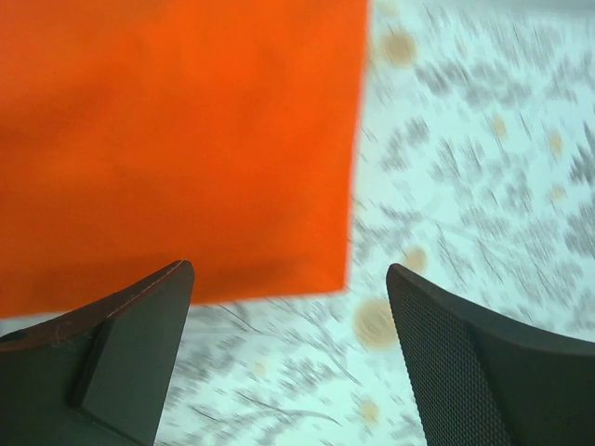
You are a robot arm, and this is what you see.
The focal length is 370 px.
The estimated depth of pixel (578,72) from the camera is 12.3 inches.
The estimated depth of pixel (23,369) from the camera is 2.3 inches.
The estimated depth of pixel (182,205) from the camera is 8.6 inches.
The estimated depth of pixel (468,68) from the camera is 11.4 inches.
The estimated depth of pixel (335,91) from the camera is 9.0 inches.
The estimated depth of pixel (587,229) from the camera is 12.4 inches.
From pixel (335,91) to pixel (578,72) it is 9.6 inches.
